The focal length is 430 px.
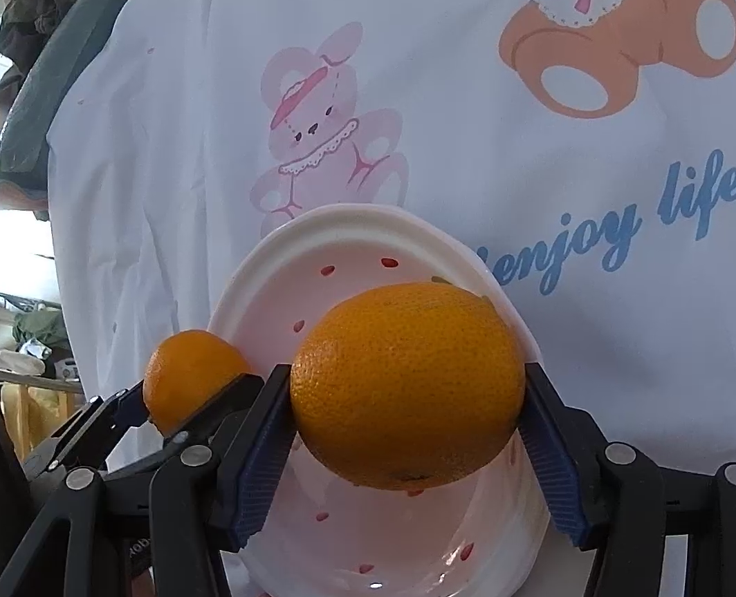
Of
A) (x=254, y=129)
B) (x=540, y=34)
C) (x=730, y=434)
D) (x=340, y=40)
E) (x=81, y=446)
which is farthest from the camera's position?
(x=254, y=129)

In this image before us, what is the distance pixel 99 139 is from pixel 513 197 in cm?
44.4

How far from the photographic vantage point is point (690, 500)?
59mm

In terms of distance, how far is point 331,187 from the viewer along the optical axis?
0.215m

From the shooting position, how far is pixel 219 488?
0.235ft

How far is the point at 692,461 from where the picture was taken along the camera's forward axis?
3.66 inches

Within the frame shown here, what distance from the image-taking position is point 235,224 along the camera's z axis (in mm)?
259

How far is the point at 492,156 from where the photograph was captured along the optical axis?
15.2 centimetres

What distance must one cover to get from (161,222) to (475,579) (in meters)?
0.334

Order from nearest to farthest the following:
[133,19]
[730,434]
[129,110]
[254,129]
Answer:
[730,434], [254,129], [129,110], [133,19]

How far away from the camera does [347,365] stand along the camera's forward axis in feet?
0.306

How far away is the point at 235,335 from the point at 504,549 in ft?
0.565

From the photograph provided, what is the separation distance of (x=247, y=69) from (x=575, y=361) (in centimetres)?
29.3

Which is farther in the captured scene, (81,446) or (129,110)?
(129,110)

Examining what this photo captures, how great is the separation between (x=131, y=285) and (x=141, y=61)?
0.295 meters

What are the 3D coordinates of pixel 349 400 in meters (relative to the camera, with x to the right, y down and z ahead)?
(-0.004, 0.022, 0.091)

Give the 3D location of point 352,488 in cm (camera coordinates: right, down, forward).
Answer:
(-0.9, 9.1, 18.9)

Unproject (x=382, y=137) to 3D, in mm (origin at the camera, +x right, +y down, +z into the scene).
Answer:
(6, -77, 194)

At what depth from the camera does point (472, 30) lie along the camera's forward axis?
0.161 meters

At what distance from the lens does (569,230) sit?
0.130 m

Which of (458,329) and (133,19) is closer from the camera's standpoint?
(458,329)

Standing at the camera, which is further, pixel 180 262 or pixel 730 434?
pixel 180 262

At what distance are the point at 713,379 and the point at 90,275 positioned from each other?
0.501 m
